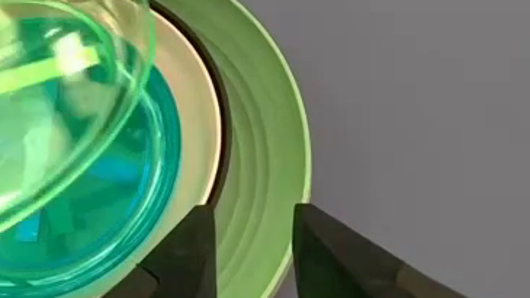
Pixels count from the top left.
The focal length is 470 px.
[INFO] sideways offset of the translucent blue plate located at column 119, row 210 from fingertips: left by 5.9 cm
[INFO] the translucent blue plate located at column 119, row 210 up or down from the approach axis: down
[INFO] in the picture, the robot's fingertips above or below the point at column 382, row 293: above
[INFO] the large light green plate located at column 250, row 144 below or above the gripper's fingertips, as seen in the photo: above
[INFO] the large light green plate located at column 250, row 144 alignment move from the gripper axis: right by 1.4 cm / down by 3.2 cm
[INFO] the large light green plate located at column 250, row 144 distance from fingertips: 16.0 cm
